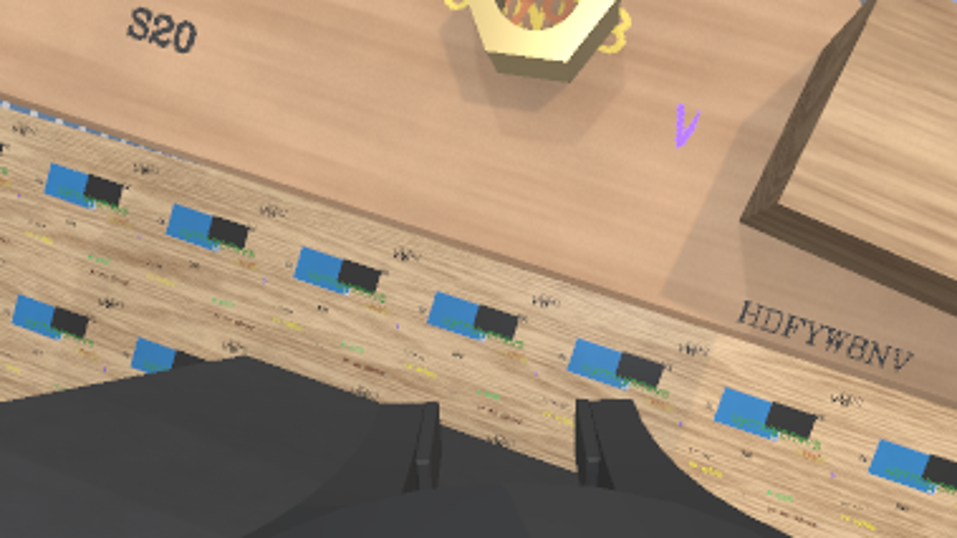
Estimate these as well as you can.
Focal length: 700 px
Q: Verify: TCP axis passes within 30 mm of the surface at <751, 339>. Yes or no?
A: No
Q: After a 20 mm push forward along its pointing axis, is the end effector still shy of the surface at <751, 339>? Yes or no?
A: Yes
